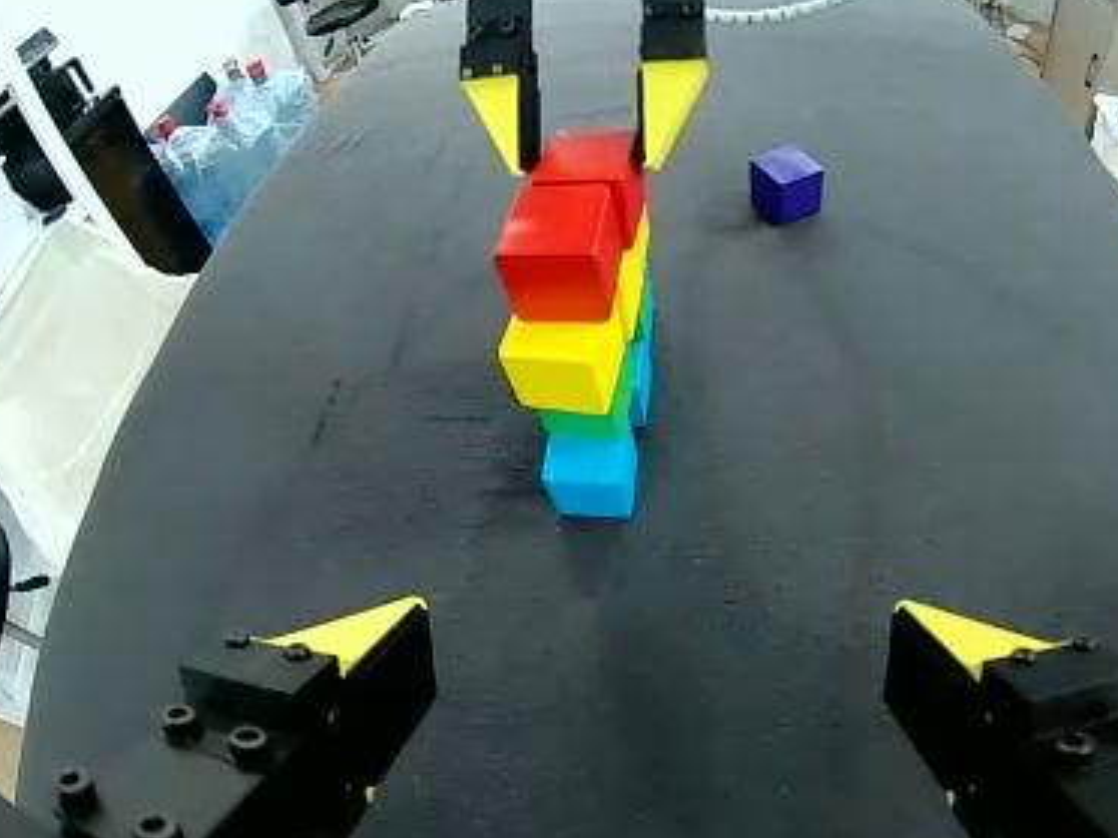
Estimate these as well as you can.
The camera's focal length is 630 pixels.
> Which one is deeper in the image, the purple cube at (785, 178) or the blue cube at (584, 470)?
The purple cube.
> Ignore everything else; how wide is the blue cube at (584, 470)? (in centimetres) Don't use digits.
Three centimetres.
> the depth at the red cube at (557, 253)? (in centimetres) Don't use digits.
Seventeen centimetres.
> How far does the blue cube at (584, 470) sit from the purple cube at (785, 178)? (in centimetres) Don't use digits.
Nineteen centimetres.
